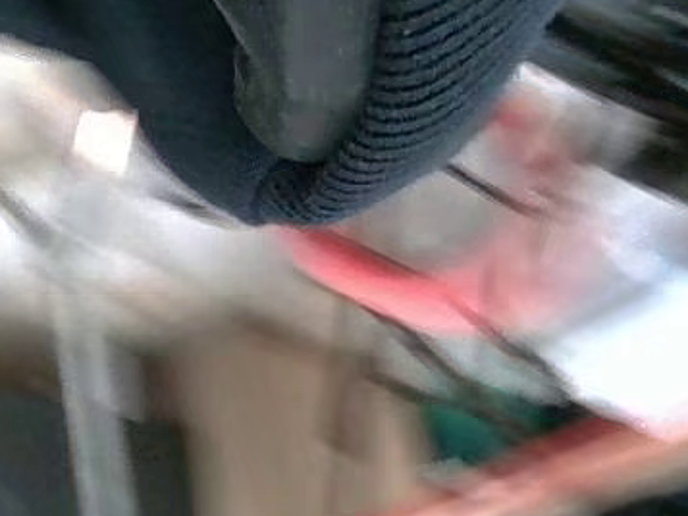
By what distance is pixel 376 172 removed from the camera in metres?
0.080

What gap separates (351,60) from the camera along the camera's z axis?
0.067 m

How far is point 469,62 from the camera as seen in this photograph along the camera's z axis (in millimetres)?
67

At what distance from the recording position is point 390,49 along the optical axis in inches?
2.58

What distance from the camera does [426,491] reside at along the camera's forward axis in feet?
2.192

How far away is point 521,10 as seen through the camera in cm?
6.5

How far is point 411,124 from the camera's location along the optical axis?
72 millimetres

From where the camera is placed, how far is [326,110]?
0.241ft

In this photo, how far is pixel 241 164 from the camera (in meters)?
0.095
